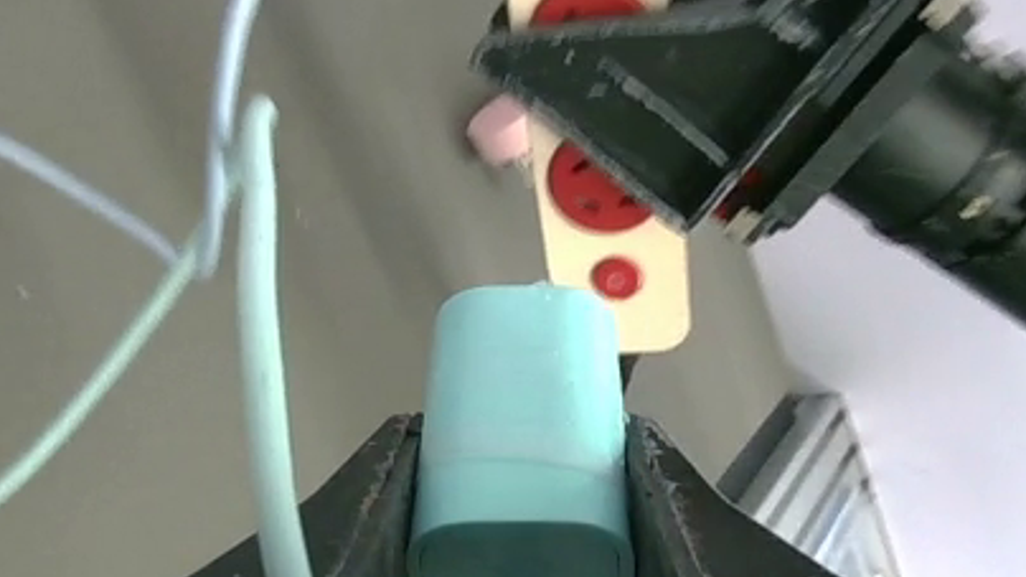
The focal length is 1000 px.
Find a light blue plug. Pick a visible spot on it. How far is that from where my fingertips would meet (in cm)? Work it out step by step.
Where the fingertips would meet: at (522, 440), depth ≈ 14.9 cm
Light blue plug: at (521, 456), depth ≈ 12.2 cm
Ahead = object depth − fingertip depth = 12.2 − 14.9 = -2.7 cm
Right of the fingertips ≈ 0.0 cm
Down from the fingertips ≈ -0.1 cm
Straight-line distance = √(ahead² + right² + down²) = √((-2.7)² + 0.0² + (-0.1)²) = 2.7 cm
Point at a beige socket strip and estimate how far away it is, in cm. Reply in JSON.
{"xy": [651, 321], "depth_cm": 33.3}
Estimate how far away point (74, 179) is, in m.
0.309
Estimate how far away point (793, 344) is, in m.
0.739
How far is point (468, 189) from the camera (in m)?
0.454
